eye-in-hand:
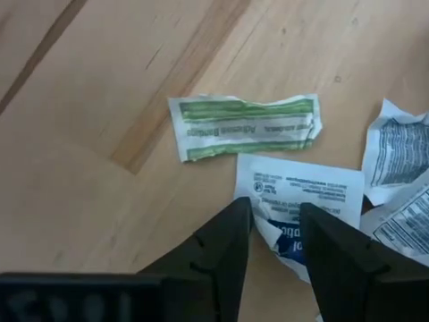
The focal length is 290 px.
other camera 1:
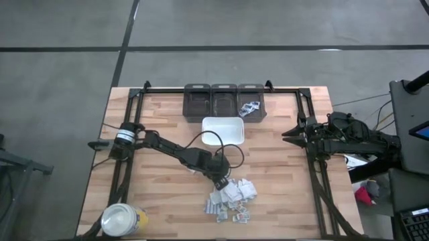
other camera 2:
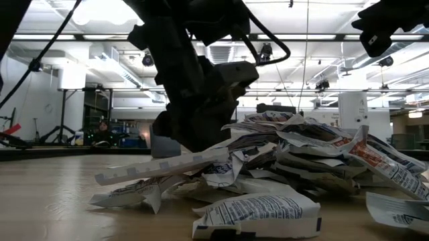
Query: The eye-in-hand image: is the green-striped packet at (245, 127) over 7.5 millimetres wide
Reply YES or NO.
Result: YES
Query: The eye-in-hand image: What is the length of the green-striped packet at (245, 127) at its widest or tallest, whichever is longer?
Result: 56 millimetres
